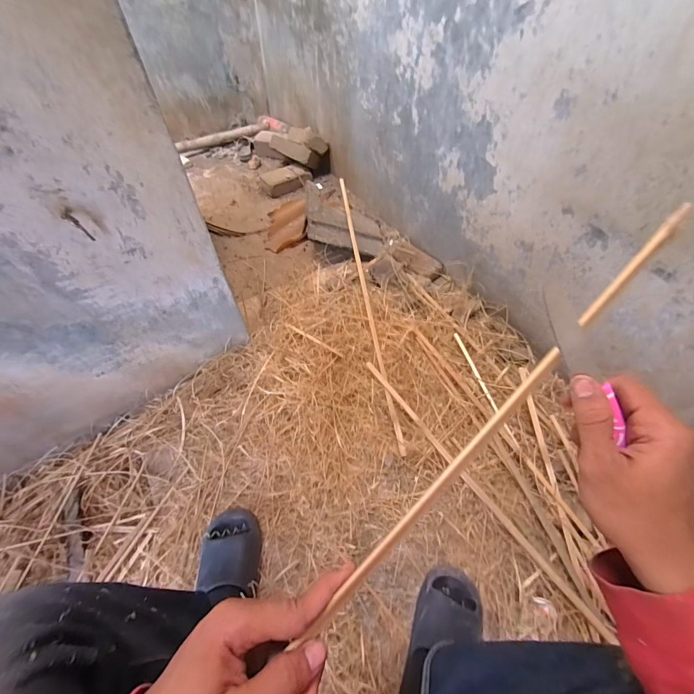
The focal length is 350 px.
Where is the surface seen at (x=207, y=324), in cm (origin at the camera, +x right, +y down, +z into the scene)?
(-33.8, -5.5, 85.2)

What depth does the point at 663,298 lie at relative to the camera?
68.4 cm

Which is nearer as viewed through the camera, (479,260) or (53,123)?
(53,123)

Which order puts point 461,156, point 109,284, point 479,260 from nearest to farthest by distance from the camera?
point 109,284
point 461,156
point 479,260

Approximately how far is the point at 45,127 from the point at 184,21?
4.736 ft

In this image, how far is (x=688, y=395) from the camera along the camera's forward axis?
711 mm

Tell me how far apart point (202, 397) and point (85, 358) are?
27.1 cm

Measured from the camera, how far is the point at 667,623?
22.4 cm

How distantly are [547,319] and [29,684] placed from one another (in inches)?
42.27

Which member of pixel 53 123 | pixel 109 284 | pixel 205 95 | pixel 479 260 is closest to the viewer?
pixel 53 123

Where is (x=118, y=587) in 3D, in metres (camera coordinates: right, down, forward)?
(-0.275, 0.289, 0.423)

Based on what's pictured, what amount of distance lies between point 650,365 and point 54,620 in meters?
1.019

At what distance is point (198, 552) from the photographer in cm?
74.9

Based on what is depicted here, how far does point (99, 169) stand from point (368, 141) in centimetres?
99.0

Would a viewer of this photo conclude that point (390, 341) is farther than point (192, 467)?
Yes

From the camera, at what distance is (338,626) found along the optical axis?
2.160 feet

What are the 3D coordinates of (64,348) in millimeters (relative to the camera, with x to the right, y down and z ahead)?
(-565, 2, 703)

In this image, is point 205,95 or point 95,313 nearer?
point 95,313

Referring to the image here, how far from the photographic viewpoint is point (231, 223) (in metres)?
1.399

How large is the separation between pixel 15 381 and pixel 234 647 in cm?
76.5

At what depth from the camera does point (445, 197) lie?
1.062 metres

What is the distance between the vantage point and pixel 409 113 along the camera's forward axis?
1.045m

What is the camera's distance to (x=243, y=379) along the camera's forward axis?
96.2 centimetres
